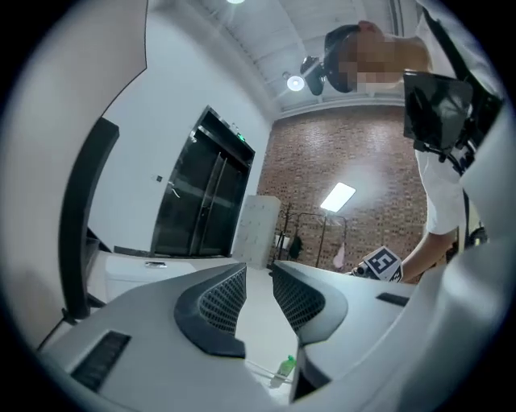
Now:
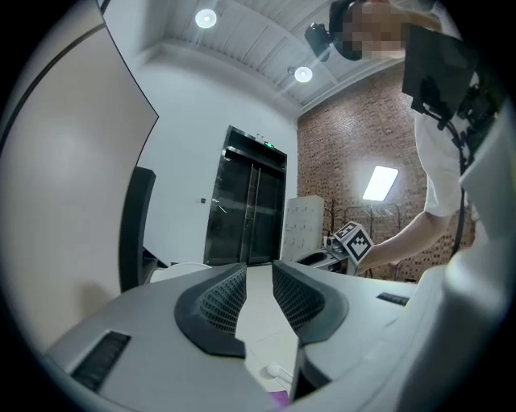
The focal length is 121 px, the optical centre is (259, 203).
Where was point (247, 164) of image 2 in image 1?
[214, 151]
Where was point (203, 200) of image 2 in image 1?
[159, 179]
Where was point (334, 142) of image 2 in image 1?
[301, 152]
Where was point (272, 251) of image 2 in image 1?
[224, 244]
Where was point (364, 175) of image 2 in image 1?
[322, 187]
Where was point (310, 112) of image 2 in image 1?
[288, 119]
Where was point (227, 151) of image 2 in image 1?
[197, 131]
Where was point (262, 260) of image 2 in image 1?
[212, 252]
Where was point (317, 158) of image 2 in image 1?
[282, 163]
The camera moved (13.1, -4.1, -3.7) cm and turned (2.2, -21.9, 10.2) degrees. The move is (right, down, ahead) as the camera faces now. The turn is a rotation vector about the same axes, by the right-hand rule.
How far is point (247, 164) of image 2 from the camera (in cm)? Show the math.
Same point in image 1: (214, 151)
Lens distortion: small
Corrected for the turn = (214, 151) rotated by (-2.2, 21.9, -10.2) degrees = (255, 164)
Disparity in x = 255 - 247 = 8 px, too small to triangulate
Depth ≈ 304.1 cm
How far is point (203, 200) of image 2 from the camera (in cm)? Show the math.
Same point in image 1: (159, 179)
Lens distortion: too large to triangulate
Depth ≈ 226.2 cm
